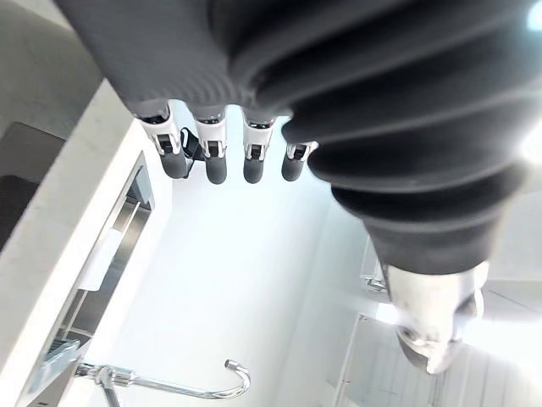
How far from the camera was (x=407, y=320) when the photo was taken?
118 millimetres

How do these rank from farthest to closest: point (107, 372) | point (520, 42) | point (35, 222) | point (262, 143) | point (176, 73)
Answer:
1. point (107, 372)
2. point (35, 222)
3. point (262, 143)
4. point (176, 73)
5. point (520, 42)

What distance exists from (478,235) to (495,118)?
37mm

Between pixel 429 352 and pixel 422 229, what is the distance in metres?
0.14

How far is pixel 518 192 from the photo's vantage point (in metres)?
0.06

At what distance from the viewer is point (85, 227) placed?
236 mm

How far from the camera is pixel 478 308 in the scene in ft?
0.37

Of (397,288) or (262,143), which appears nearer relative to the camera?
(397,288)

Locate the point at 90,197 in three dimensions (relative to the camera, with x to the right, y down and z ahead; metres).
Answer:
(-0.167, -0.011, 0.227)

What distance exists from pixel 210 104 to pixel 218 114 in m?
0.05

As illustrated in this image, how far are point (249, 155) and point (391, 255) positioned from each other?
13.7 cm

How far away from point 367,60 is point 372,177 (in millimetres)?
26

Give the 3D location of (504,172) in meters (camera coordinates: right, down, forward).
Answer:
(0.054, -0.009, 0.061)

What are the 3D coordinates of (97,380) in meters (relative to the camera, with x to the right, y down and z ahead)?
(-0.385, 0.362, 0.540)

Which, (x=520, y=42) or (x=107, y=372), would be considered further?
(x=107, y=372)

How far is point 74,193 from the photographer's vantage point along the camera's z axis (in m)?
0.23

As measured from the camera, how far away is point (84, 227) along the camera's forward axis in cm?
23.5

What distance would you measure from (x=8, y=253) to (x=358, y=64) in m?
0.29

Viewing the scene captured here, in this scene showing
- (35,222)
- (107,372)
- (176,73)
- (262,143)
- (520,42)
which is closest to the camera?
(520,42)

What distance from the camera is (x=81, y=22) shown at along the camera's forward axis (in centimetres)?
6.4

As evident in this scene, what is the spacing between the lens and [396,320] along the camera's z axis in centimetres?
13.3

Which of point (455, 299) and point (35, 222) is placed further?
point (35, 222)

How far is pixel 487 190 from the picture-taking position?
0.06m
